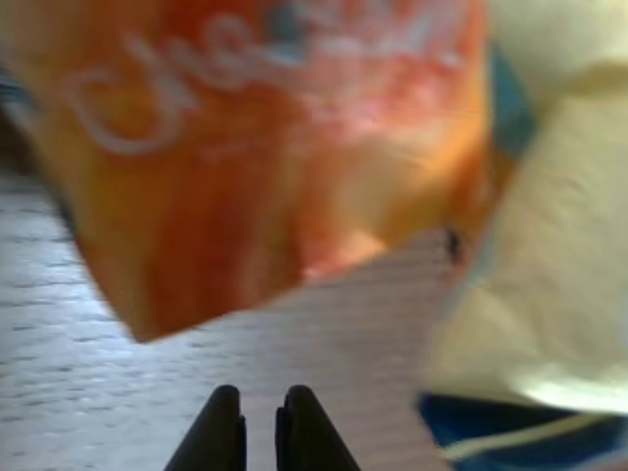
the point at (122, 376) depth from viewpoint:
12 cm
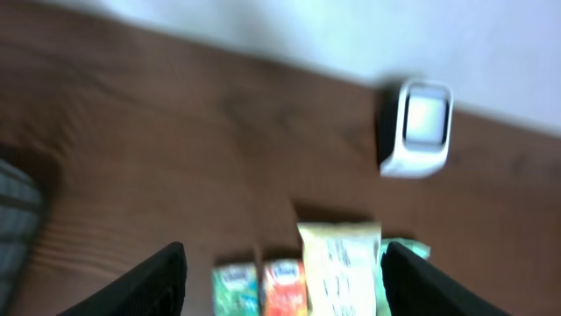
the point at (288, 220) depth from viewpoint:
40 cm
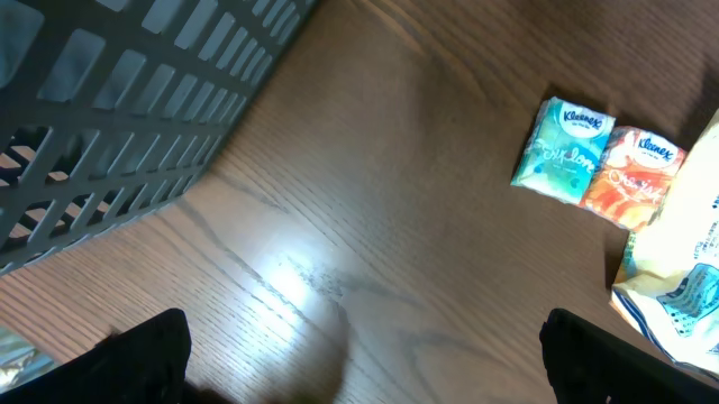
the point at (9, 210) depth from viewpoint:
14 cm
